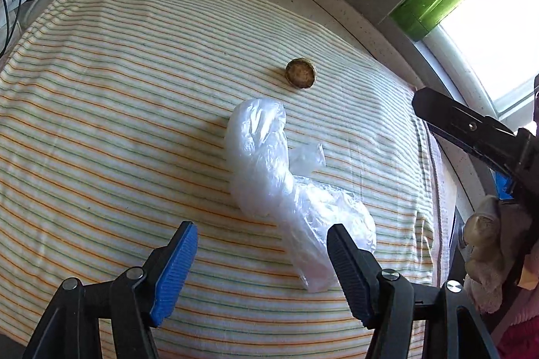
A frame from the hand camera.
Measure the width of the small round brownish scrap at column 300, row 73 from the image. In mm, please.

Roughly 33 mm.

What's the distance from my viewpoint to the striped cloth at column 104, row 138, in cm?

The camera is 15 cm from the striped cloth at column 104, row 138.

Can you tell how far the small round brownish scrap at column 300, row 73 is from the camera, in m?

It's about 0.23 m away.

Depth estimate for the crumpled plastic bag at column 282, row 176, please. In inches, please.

Somewhere near 6 in.

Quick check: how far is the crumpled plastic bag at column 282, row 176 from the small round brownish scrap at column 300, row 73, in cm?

I'd say 13 cm.

